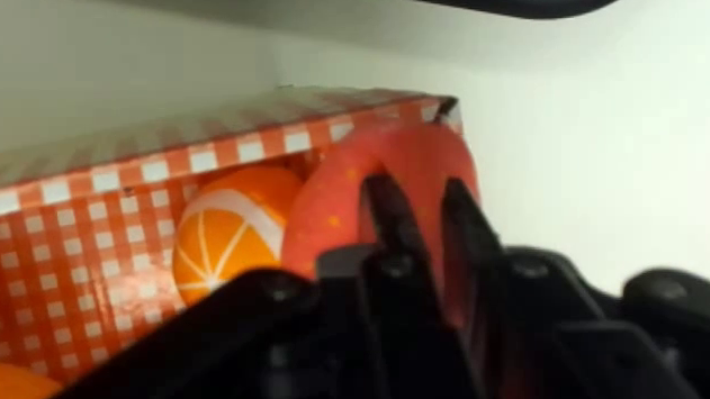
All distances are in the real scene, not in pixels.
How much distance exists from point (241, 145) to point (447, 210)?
4.6cm

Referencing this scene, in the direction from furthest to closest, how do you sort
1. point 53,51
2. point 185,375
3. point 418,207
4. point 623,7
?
point 53,51, point 623,7, point 418,207, point 185,375

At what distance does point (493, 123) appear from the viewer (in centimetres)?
27.5

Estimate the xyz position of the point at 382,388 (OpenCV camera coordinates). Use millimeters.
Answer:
(3, 21, 96)

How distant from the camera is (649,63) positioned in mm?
261

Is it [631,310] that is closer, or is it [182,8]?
[631,310]

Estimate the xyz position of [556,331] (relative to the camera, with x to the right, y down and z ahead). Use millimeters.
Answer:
(25, 16, 110)

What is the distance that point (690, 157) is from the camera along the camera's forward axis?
0.895 ft

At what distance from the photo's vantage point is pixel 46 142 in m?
0.293

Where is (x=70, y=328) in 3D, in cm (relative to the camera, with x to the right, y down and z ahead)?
(-11.0, 5.0, 31.3)

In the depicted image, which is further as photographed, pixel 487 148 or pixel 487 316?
pixel 487 148

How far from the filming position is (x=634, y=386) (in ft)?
0.326

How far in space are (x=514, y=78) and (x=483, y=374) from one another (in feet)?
0.491

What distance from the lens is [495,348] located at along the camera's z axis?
13.2 cm

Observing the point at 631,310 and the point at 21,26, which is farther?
the point at 21,26

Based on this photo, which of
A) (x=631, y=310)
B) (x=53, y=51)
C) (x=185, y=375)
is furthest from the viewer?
(x=53, y=51)

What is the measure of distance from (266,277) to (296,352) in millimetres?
12

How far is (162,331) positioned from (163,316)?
0.673ft

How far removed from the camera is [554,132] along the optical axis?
0.274 metres

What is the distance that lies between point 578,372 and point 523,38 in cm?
17.6

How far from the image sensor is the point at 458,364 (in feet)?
0.333

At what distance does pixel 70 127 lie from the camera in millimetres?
291
